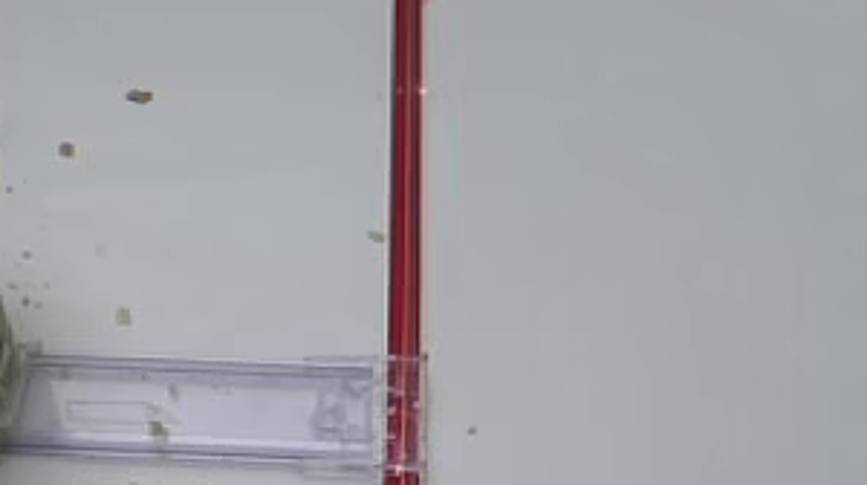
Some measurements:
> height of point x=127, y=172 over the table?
roughly 0.0 cm
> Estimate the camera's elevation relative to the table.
roughly 34.2 cm
